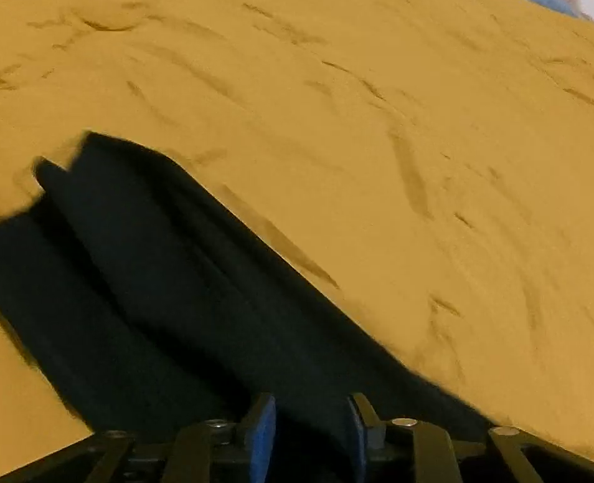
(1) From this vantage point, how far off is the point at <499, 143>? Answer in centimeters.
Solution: 52.6
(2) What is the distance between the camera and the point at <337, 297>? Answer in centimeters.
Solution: 27.1
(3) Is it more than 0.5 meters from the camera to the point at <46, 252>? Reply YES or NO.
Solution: NO.
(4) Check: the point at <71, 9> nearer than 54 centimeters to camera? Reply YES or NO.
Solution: YES.
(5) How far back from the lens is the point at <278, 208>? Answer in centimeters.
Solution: 29.9
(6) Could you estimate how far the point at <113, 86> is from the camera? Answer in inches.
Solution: 12.4
